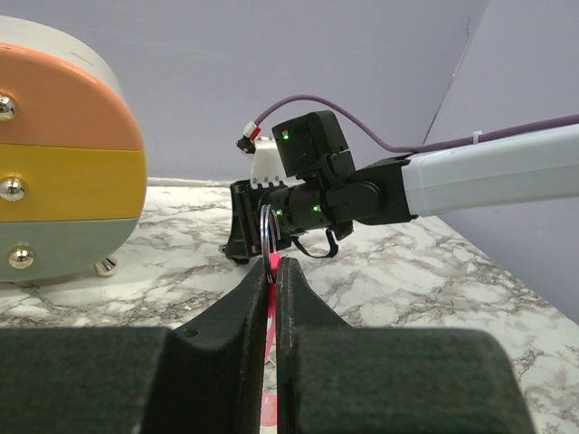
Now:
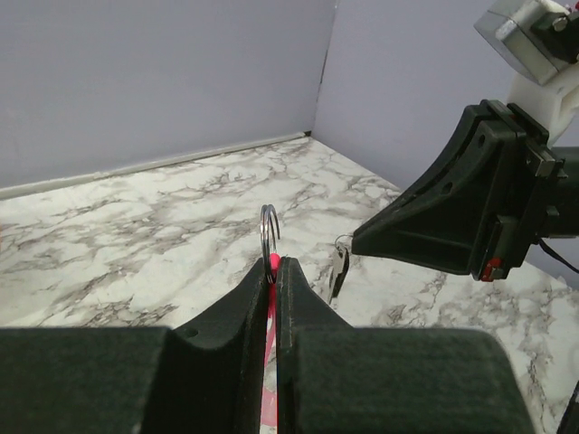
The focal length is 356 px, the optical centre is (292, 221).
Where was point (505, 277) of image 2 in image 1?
out of view
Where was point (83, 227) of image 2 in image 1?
[192, 222]
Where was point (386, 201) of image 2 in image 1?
[475, 266]
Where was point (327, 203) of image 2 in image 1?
[414, 255]
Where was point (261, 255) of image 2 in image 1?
[342, 285]
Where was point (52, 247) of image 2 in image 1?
[165, 232]
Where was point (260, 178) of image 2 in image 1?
hidden
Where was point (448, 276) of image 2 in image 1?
[538, 357]
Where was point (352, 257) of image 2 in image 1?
[433, 311]
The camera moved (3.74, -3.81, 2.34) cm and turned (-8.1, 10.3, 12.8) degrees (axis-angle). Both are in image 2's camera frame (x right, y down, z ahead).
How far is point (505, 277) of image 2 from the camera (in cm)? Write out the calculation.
Same point in image 1: out of view, so can't triangulate
Depth by eye ≈ 22.3 cm
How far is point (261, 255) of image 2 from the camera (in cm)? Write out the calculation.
Same point in image 1: (342, 285)
Lens distortion: small
Without the rotation = (342, 285) rotated by (8.1, -10.3, -12.8) degrees = (285, 229)
Shift in y = 229 - 255 = -26 px
Pixels from centre = 229 - 221 = 8 px
Depth = (focal length · move down - pixels from centre · move ahead) / shift = (356 · (-3.81) - 8 · 2.34) / (-26) = (-1356.36 - 18.72) / (-26) = -1375.08 / (-26) = 52.9 cm
